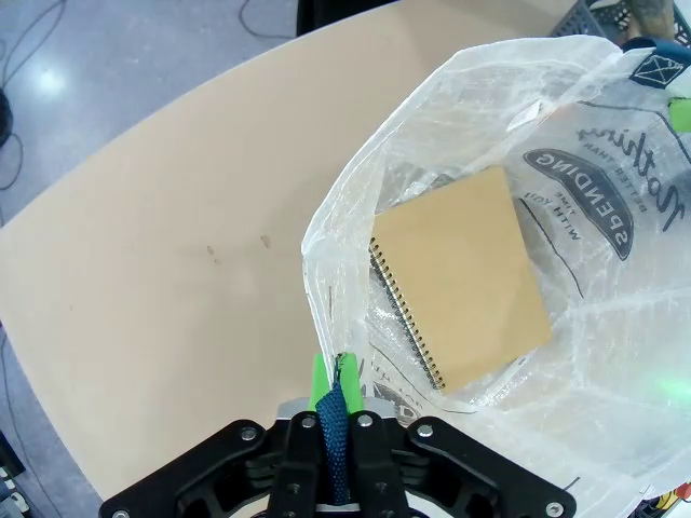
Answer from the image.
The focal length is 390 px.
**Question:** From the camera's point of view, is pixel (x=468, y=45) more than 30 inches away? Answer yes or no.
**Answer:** No

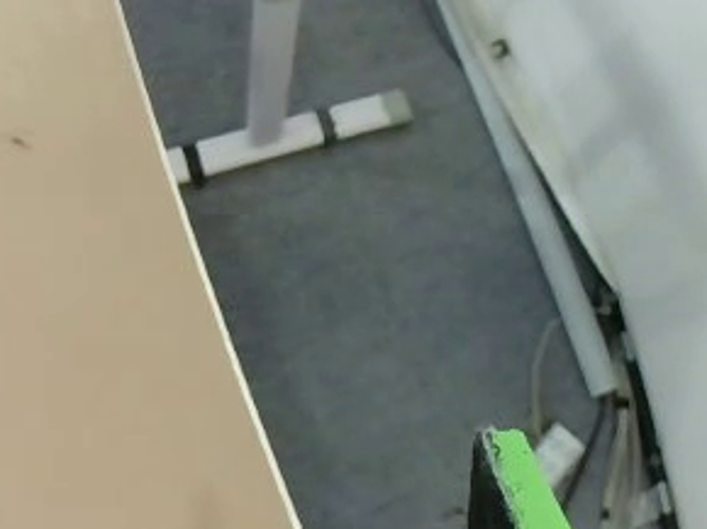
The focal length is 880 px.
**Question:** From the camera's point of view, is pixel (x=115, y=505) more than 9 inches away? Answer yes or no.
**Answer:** Yes

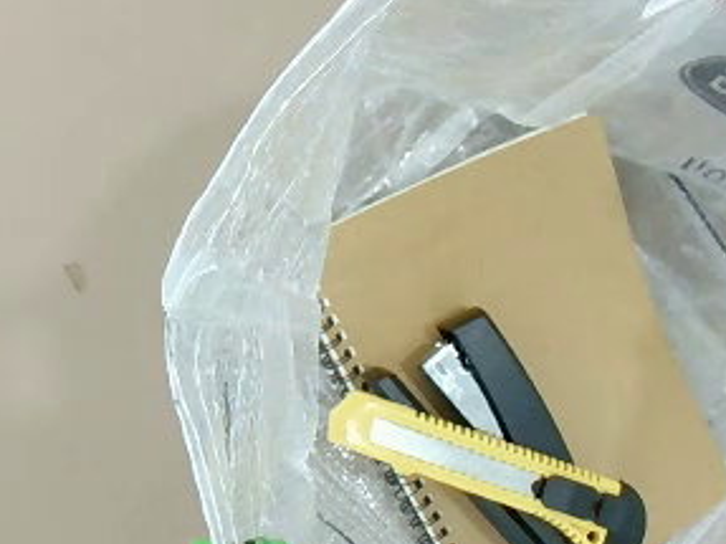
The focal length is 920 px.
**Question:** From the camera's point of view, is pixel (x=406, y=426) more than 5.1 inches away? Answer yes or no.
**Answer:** Yes

